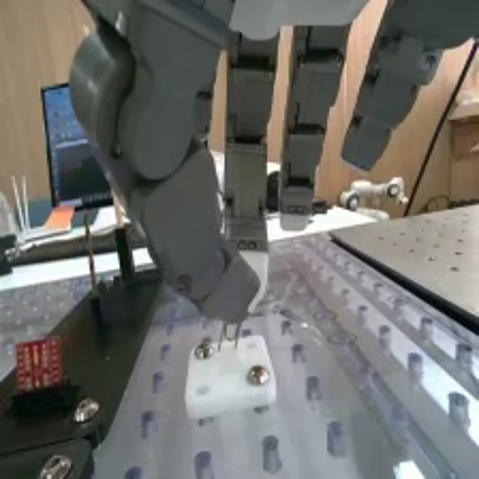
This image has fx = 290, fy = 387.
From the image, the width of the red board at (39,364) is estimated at 19 millimeters.
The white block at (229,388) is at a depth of 127 millimeters.
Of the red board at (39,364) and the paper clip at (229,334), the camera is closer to the red board.
